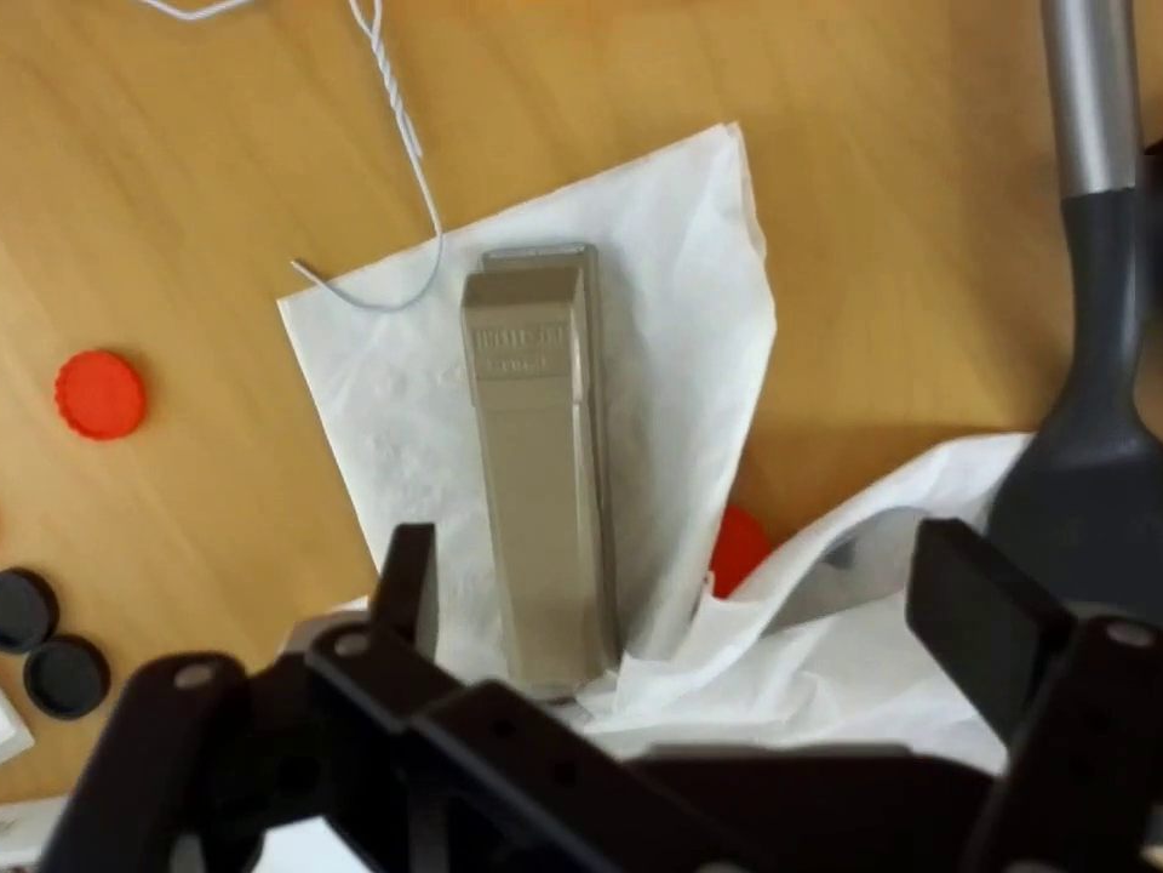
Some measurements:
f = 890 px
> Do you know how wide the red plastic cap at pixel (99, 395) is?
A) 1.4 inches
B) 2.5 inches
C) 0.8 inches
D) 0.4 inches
A
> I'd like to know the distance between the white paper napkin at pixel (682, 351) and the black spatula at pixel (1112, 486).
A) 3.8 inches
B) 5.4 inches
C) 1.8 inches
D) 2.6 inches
B
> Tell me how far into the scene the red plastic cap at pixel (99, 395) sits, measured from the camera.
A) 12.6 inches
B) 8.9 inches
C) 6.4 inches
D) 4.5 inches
A
